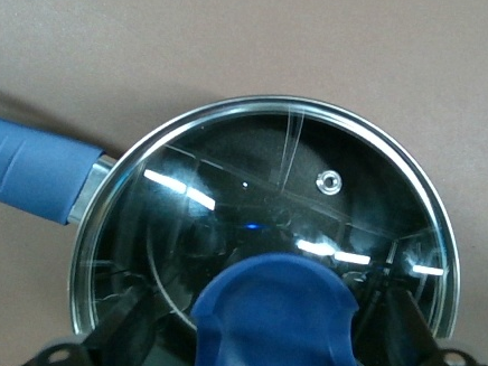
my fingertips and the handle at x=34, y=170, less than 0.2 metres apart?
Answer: yes
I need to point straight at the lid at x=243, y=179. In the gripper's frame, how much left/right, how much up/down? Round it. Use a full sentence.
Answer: To center the lid at x=243, y=179 on the tool axis, the gripper moves 2 centimetres left and 5 centimetres up.
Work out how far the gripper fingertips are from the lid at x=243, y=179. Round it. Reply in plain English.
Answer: Straight-line range from the fingertips to the lid at x=243, y=179: 7 centimetres.
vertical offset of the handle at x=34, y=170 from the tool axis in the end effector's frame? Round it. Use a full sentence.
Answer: In the gripper's own frame, the vertical correction needed to align with the handle at x=34, y=170 is 5 centimetres up.
